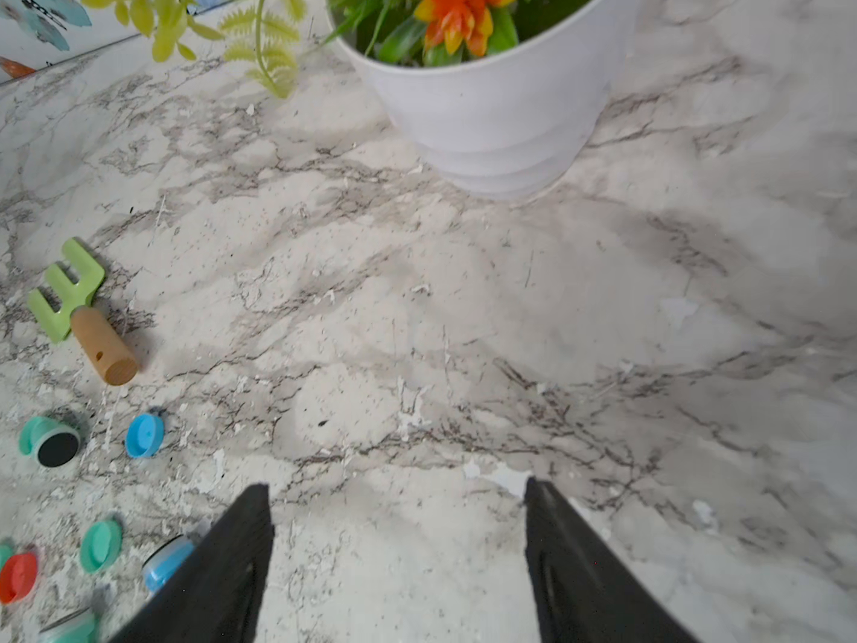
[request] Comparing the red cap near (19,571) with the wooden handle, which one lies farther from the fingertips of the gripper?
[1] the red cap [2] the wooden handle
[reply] 1
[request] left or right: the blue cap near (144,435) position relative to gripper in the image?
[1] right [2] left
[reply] 2
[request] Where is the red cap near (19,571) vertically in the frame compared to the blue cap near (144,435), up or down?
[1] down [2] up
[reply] 1
